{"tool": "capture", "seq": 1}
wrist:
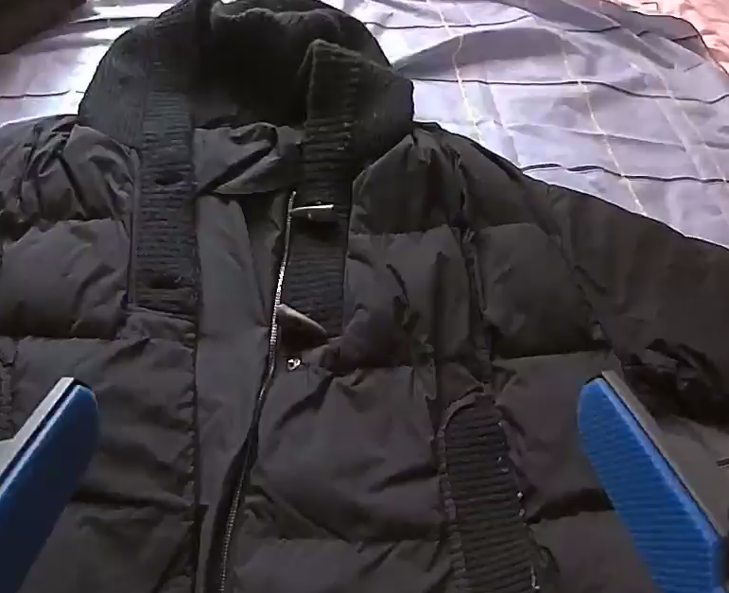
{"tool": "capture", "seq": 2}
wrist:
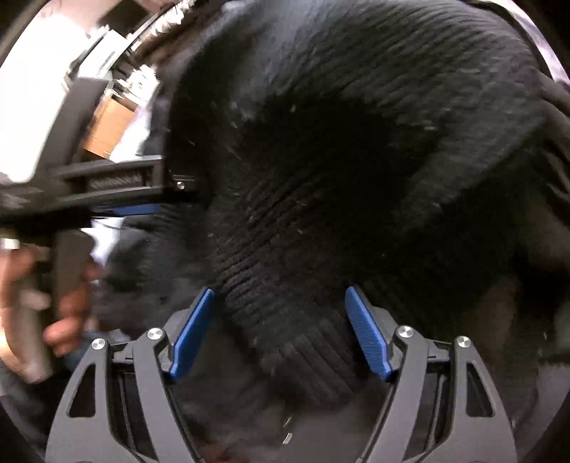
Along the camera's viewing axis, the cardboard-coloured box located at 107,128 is 885 mm out.
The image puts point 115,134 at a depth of 942 mm.
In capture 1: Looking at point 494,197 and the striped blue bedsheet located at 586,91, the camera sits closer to point 494,197.
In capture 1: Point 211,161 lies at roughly 540 mm from the camera.
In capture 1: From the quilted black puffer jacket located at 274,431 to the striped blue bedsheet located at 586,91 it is 601 mm.
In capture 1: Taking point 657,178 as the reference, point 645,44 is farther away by 173 mm.
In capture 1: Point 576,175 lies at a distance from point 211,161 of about 394 mm.
